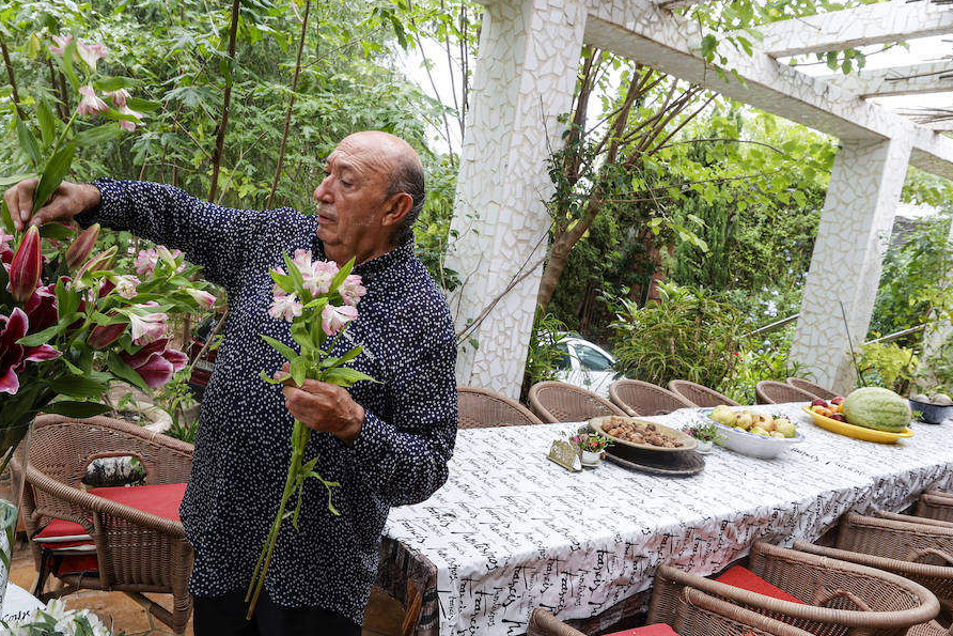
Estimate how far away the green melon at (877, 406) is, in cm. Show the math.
Edge pixels: (843, 402), (912, 416)
True size: about 35.0 cm
Size in the image = sqrt((912 - 843)^2 + (416 - 402)^2) = 70 px
Focal length: about 680 px
Distance = focal length * true size / size in the image = 680 * 35.0 / 70 = 340.0 cm
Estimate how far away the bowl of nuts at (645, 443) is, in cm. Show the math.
Edge pixels: (594, 431), (700, 455)
True size: about 39.3 cm
Size in the image = sqrt((700 - 594)^2 + (455 - 431)^2) = 109 px
Distance = focal length * true size / size in the image = 680 * 39.3 / 109 = 245.2 cm
